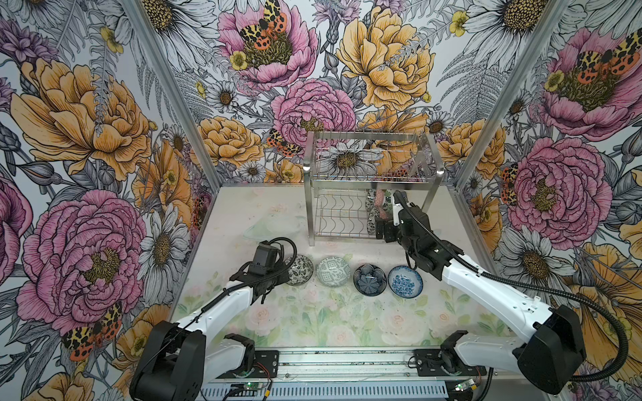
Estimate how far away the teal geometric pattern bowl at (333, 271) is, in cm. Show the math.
Opposite edges: (322, 282), (344, 260)
Real size: about 11.4 cm
Size in the image = sqrt((344 - 322)^2 + (282 - 260)^2) = 31 px
Focal length: about 250 px
Distance from the camera = focal length * real size / size in the image = 250 * 11.4 / 31 = 91.9 cm
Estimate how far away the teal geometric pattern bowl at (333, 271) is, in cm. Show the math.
Opposite edges: (322, 260), (344, 282)
Real size: about 11.4 cm
Size in the image = sqrt((344 - 322)^2 + (282 - 260)^2) = 31 px
Distance from the camera = focal length * real size / size in the image = 250 * 11.4 / 31 = 91.9 cm
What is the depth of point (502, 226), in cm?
99.0
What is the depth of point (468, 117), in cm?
102.0
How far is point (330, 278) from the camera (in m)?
0.918
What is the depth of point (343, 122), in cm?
102.2
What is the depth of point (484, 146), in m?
1.080
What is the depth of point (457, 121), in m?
1.027
